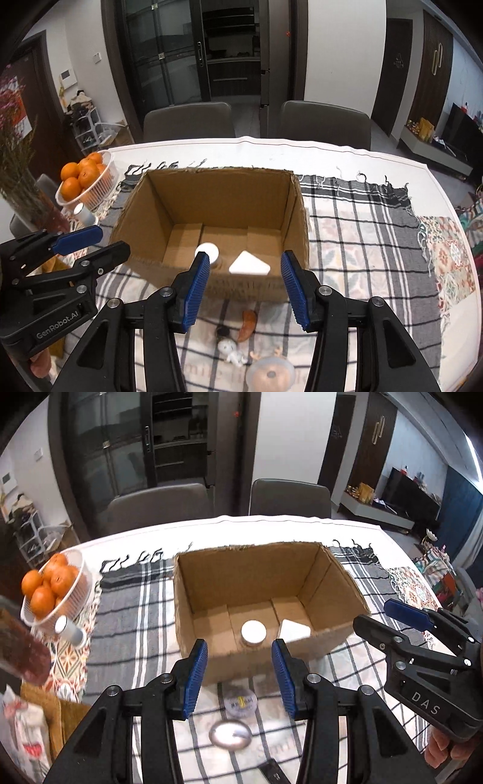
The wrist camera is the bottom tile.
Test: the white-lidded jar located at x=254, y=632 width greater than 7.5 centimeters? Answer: No.
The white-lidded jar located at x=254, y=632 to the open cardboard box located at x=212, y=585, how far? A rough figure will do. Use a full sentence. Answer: A straight line from the white-lidded jar located at x=254, y=632 to the open cardboard box located at x=212, y=585 would be 10 centimeters long.
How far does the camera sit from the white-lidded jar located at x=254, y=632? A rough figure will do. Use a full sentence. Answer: The white-lidded jar located at x=254, y=632 has a depth from the camera of 29 centimeters.
